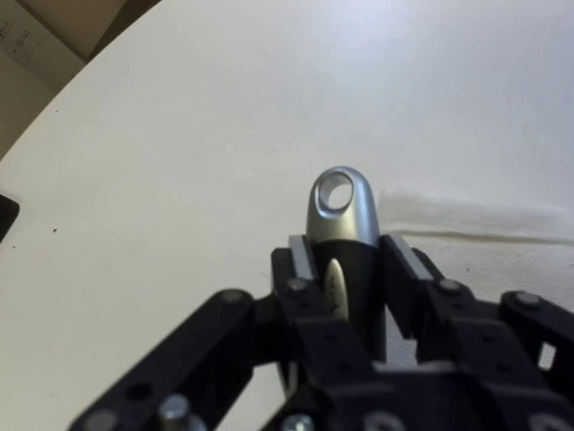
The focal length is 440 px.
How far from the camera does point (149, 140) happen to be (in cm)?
33.8

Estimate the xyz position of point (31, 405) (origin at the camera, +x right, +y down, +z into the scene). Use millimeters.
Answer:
(-165, 123, 274)

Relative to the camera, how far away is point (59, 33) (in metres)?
1.527

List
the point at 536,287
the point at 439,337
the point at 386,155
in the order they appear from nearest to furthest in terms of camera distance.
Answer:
the point at 439,337, the point at 536,287, the point at 386,155

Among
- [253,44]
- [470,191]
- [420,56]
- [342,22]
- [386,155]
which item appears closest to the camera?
[470,191]

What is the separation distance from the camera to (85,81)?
40.5 centimetres

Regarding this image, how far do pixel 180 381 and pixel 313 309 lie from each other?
41 millimetres

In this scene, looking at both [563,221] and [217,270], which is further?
[217,270]

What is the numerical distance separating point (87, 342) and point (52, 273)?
7.1cm

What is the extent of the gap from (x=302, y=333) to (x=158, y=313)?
0.190 meters

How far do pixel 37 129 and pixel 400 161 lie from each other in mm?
341

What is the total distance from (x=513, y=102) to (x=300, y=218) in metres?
0.132

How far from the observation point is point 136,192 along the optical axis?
319mm

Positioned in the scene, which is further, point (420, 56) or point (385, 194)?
point (420, 56)

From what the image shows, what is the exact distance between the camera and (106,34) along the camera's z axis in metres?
1.696

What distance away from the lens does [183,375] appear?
3.52 inches

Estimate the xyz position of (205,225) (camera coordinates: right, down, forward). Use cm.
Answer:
(-5.3, 0.6, 28.3)

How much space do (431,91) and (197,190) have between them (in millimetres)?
161

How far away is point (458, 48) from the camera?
272 mm

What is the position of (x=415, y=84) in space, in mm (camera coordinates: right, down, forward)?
(78, -80, 272)

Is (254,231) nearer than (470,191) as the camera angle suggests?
No

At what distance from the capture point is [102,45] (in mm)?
1670

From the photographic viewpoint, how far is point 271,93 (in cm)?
31.2
